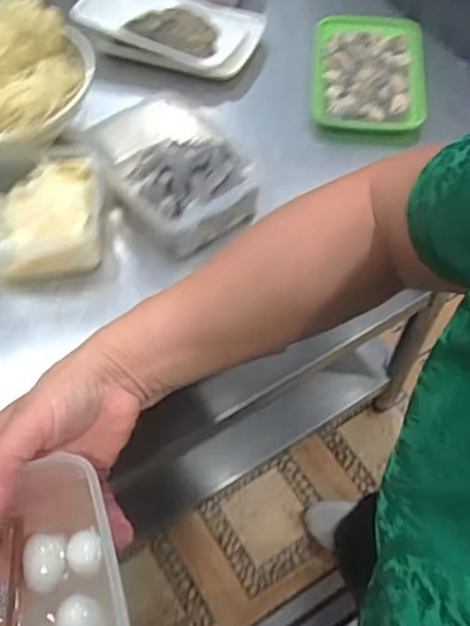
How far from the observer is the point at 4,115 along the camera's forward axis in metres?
0.643

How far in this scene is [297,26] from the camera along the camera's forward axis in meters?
0.868

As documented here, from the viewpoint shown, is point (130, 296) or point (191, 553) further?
point (191, 553)

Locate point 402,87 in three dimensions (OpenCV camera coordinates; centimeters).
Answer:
(20.4, -27.4, 79.4)

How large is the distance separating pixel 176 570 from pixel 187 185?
839mm

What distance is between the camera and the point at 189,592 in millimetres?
1213

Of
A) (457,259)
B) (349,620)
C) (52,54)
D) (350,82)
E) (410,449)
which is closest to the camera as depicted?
(410,449)

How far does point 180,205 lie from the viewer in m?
0.642

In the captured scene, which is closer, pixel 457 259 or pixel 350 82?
pixel 457 259

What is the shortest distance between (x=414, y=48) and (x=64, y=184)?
1.577ft

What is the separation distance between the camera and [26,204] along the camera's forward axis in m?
0.650

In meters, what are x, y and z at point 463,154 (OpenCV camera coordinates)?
(0.119, -0.083, 0.342)

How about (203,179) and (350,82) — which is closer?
(203,179)

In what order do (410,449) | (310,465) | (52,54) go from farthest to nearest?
(310,465), (52,54), (410,449)

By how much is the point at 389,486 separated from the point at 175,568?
40.32 inches

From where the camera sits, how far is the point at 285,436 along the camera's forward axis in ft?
3.899

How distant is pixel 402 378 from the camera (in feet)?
4.415

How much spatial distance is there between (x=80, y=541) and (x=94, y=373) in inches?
3.65

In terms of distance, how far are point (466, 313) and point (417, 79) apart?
1.945 feet

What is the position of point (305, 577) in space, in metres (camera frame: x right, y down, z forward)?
(0.130, 0.490, 1.237)

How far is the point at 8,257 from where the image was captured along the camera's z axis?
0.629 meters

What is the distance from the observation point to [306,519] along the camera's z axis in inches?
49.08

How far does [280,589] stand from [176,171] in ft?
2.891
